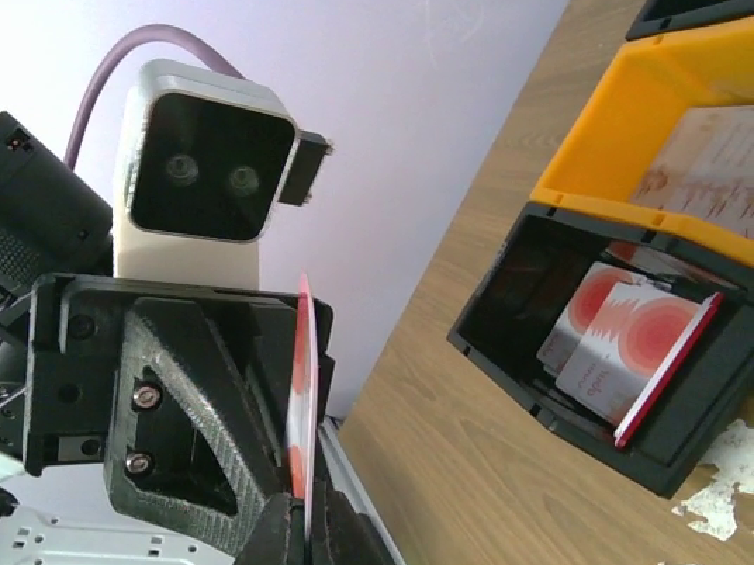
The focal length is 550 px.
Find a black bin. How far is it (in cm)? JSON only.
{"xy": [552, 246], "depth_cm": 41.2}
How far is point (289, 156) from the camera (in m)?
0.159
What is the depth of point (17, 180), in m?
0.207
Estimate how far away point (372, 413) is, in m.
0.663
